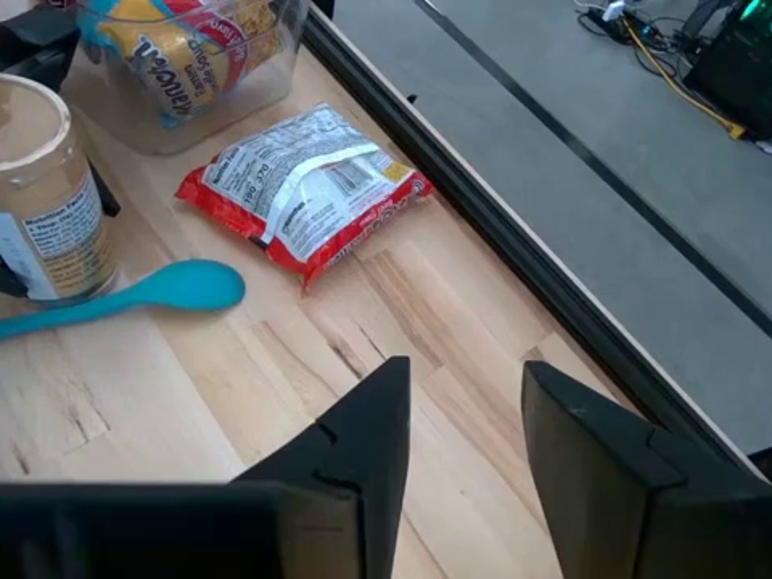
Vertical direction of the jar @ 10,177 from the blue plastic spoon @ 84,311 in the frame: up
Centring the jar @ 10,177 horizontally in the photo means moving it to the right.
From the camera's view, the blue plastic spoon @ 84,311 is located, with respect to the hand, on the left.
